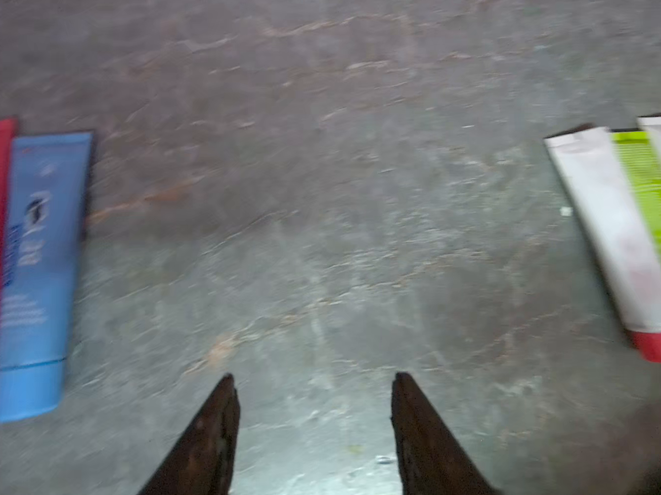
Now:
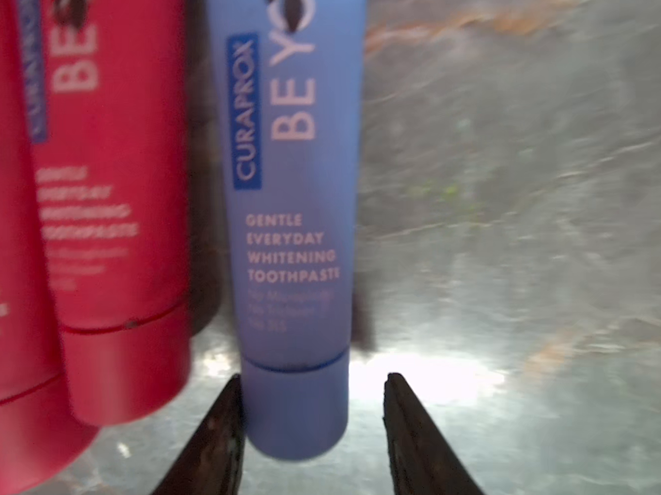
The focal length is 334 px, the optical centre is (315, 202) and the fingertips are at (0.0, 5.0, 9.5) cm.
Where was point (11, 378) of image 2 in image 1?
out of view
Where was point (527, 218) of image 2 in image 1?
[191, 276]
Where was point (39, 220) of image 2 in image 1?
out of view
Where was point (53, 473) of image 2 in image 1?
out of view
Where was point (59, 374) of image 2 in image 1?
out of view
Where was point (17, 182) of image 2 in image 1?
out of view
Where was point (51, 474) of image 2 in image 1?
out of view
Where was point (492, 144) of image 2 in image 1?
[165, 245]
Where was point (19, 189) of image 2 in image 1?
out of view
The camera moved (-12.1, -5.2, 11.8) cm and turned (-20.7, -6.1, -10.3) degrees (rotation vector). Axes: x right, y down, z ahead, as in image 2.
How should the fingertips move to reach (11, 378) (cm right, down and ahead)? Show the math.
Match in image 1: out of view, so can't triangulate
Depth ~ 7.6 cm
Right of the camera ~ -7.0 cm
Down from the camera ~ 3.8 cm
From the fingertips = (right, down, depth) - fingertips = (-7.0, 3.8, 7.6) - (0.0, 5.0, 9.5) = (-7.0, -1.2, -1.9) cm
Would the fingertips close on that exact spot? no
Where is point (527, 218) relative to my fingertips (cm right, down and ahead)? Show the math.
Match in image 1: (191, 276)
Lens distortion: small
Without the rotation = (191, 276) rotated by (20.7, 6.1, 10.3) degrees = (230, 134)
Parallax in x = 230 - 527 = -297 px
Pixels from centre = 230 - 315 = -85 px
Depth = (focal length * move right - pixels from centre * move ahead) / parallax = (334 * (-12.1) - (-85) * 11.8) / (-297) = (-4041.4 - (-1003)) / (-297) = -3038.4 / (-297) = 10.2 cm
Right of the camera = (x - centre x) * depth / focal length = (527 - 315) * 10.2 / 334 = 6.5 cm
Down from the camera = (y - centre y) * depth / focal length = (218 - 202) * 10.2 / 334 = 0.5 cm
From the fingertips = (right, down, depth) - fingertips = (6.5, 0.5, 10.2) - (0.0, 5.0, 9.5) = (6.5, -4.5, 0.7) cm
Would the fingertips close on that exact spot? no
